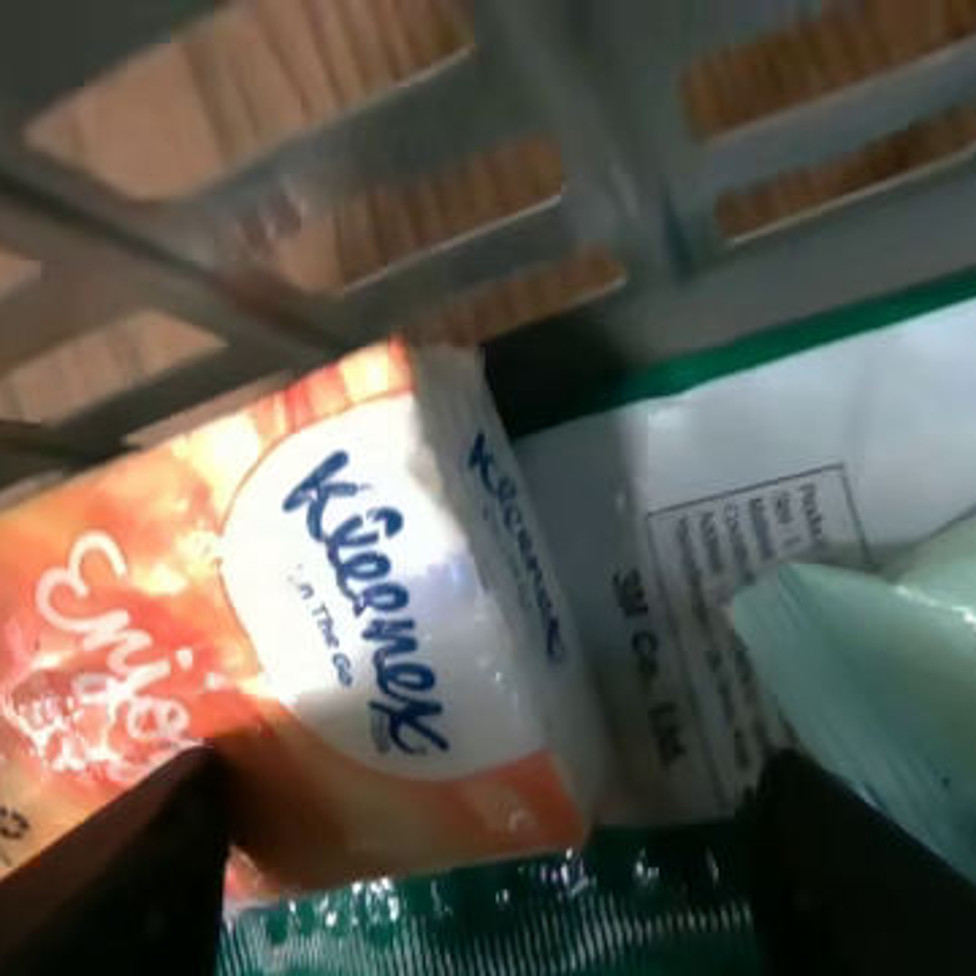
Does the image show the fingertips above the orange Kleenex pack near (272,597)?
No.
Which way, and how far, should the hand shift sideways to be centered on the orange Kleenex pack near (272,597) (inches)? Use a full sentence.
Measured left/right from the fingertips, the orange Kleenex pack near (272,597) sits 0.7 in to the left.
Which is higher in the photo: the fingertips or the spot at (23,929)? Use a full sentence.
In the photo, the fingertips appear higher than the spot at (23,929).
